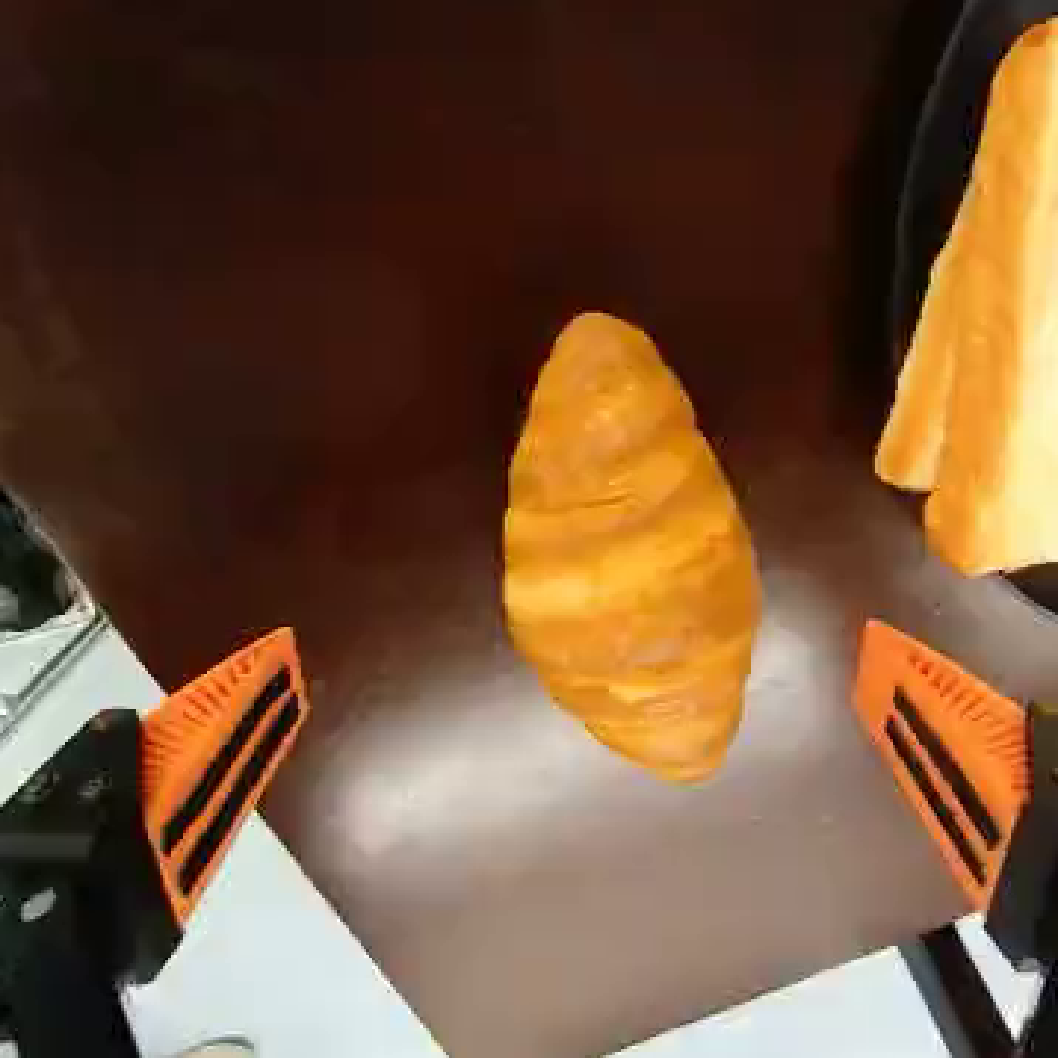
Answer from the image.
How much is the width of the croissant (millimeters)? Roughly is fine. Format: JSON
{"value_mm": 63}

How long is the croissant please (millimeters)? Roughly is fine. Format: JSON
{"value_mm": 115}

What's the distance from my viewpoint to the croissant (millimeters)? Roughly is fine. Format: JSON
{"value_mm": 168}

